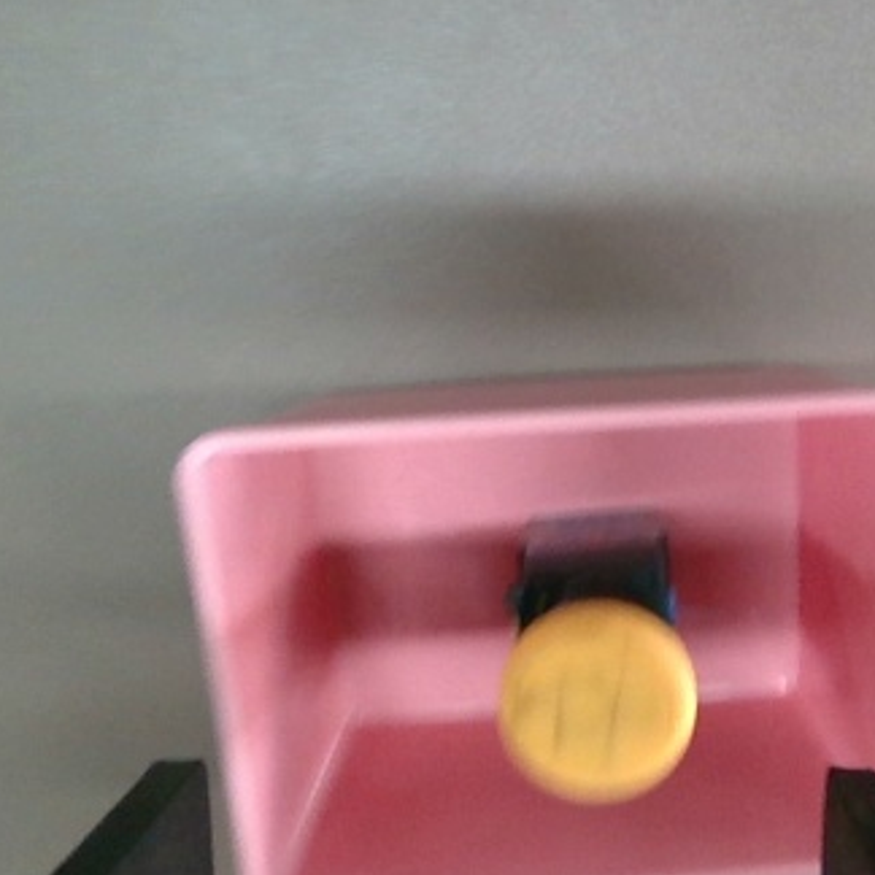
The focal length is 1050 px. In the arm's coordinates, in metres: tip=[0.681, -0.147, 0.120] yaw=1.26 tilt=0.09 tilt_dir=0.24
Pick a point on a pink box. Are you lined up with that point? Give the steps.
Pink box: pixel (352, 533)
Spot straight below the gripper: (527, 680)
Error right in the image ≈ -0.046 m
Error up in the image ≈ 0.007 m
Image right, in the arm's axes = (cos(yaw), sin(yaw)) = (cos(1.26), sin(1.26)) = (0.306, 0.952)
Image up, in the arm's axes = (-sin(yaw), cos(yaw)) = (-0.952, 0.306)
Move = error right * image right + error up * image up = -0.046 * (0.306, 0.952) + 0.007 * (-0.952, 0.306) = (-0.021, -0.042) m
Target = tip + move = (0.681, -0.147) + (-0.021, -0.042) = (0.660, -0.189) m
Distance to move = sqrt((-0.021)^2 + (-0.042)^2) = 0.047 m
Lined up (within 0.02 m)? 0.047 >= 0.02, so no
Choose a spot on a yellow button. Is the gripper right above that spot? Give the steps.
Yellow button: pixel (598, 706)
Spot straight below the gripper: (527, 680)
Error right in the image ≈ 0.013 m
Error up in the image ≈ -0.004 m
Image right, in the arm's axes = (cos(yaw), sin(yaw)) = (cos(1.26), sin(1.26)) = (0.306, 0.952)
Image up, in the arm's axes = (-sin(yaw), cos(yaw)) = (-0.952, 0.306)
Move = error right * image right + error up * image up = 0.013 * (0.306, 0.952) + (-0.004) * (-0.952, 0.306) = (0.008, 0.011) m
Target = tip + move = (0.681, -0.147) + (0.008, 0.011) = (0.689, -0.136) m
Distance to move = sqrt(0.008^2 + 0.011^2) = 0.014 m
Lined up (within 0.02 m)? 0.014 < 0.02, so yes
